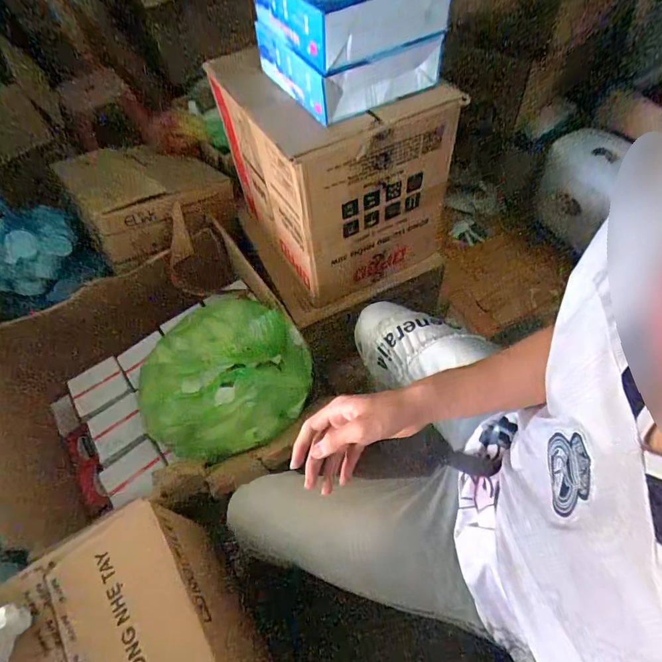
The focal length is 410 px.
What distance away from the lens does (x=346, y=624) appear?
53.4cm

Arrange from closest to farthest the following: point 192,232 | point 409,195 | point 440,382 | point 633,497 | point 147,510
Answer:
point 633,497
point 440,382
point 147,510
point 409,195
point 192,232

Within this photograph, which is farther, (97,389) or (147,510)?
(97,389)

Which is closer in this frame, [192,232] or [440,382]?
[440,382]

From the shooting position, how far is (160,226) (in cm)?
99.1

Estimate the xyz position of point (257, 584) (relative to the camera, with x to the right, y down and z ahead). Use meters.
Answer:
(-0.098, 0.341, 0.553)

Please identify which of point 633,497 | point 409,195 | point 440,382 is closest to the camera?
point 633,497

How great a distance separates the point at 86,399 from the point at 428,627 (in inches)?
34.85

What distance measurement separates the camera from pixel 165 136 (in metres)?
1.188

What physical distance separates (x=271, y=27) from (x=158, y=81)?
482 millimetres

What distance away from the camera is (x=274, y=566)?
0.573 meters

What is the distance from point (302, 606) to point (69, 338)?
2.744ft

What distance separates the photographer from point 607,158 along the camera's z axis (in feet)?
4.419

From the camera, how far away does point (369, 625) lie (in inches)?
20.97

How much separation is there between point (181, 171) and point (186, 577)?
0.879m

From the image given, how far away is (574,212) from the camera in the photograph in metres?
1.390

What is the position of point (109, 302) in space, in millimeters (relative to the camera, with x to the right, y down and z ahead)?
(-551, -72, 1021)

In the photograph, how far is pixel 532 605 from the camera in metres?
0.320

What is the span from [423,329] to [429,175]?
30.2 cm

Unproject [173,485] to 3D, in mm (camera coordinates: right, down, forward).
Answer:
(-294, 288, 768)

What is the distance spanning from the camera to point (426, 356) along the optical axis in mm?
725

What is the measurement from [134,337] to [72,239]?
274mm

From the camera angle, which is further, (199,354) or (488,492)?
(199,354)
